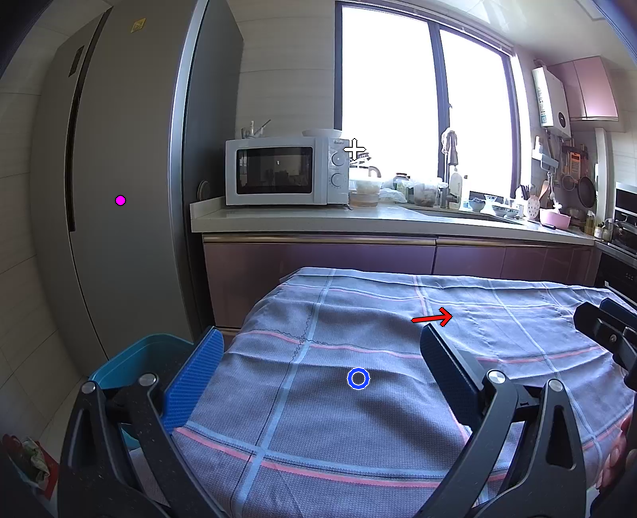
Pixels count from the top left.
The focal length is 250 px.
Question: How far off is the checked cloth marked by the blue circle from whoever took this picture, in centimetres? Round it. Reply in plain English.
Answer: 22 centimeters.

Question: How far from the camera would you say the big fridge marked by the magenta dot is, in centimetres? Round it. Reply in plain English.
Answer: It's roughly 51 centimeters from the lens.

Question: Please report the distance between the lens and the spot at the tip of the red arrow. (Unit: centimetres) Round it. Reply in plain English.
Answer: 34 centimeters or so.

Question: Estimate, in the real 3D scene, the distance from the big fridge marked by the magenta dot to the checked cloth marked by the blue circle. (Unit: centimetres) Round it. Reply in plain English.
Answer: My estimate is 74 centimeters.

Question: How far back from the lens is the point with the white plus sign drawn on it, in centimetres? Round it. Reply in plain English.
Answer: The camera is 125 centimeters from the point with the white plus sign drawn on it.

